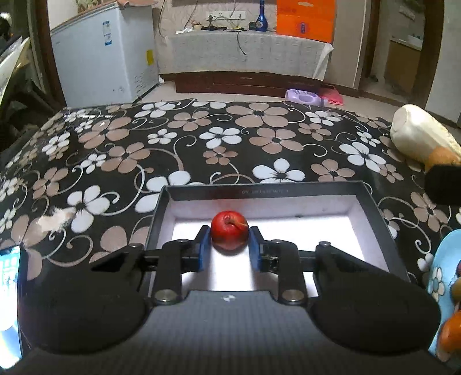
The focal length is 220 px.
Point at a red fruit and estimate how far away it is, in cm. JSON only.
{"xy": [229, 227], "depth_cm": 15.0}
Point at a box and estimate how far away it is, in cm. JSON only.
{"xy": [311, 18], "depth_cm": 109.4}
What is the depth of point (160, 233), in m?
0.150
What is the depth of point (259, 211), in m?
0.183
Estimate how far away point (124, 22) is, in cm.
108.7
